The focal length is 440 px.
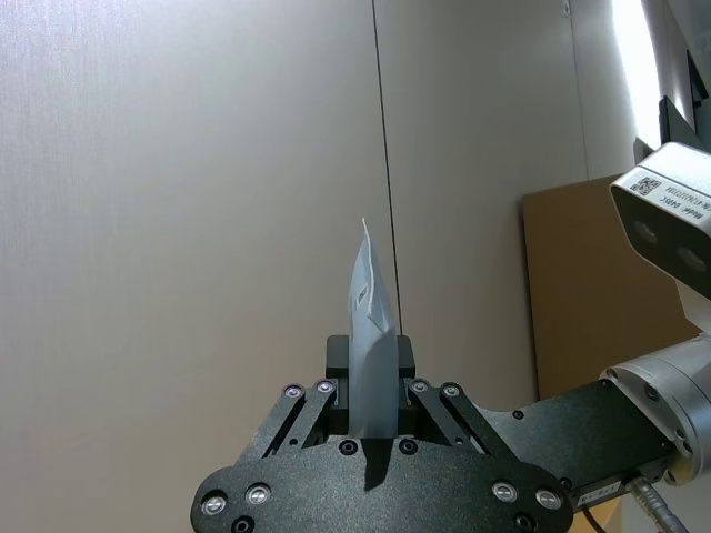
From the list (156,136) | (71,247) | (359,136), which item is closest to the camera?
(71,247)

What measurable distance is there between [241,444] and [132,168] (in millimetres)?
303

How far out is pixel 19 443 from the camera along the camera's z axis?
0.335m

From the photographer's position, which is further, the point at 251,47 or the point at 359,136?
the point at 359,136

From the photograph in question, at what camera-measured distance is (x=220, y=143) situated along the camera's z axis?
1.566 ft

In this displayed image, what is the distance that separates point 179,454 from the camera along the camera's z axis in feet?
1.379

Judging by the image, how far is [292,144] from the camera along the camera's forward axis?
54.7 centimetres

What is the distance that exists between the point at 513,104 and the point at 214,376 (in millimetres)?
887

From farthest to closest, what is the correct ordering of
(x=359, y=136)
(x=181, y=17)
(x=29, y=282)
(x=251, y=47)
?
1. (x=359, y=136)
2. (x=251, y=47)
3. (x=181, y=17)
4. (x=29, y=282)

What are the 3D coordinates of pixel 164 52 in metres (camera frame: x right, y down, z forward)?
(-0.193, -0.220, 0.442)

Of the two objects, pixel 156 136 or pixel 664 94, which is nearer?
pixel 156 136

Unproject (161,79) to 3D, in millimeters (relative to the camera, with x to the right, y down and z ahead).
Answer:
(-194, -190, 436)

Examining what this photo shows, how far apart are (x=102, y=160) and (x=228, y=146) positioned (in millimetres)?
132

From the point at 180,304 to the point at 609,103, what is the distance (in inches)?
65.51

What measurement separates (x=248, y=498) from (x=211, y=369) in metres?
0.352

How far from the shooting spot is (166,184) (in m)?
0.431

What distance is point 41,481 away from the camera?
34.3 centimetres

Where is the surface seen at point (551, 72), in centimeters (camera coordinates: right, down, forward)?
(53.1, -52.8, 116.9)

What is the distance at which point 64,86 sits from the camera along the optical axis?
0.375 m

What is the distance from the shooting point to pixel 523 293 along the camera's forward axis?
38.07 inches

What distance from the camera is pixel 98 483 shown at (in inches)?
14.58

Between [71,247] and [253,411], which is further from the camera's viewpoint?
[253,411]

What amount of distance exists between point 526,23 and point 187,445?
46.16 inches
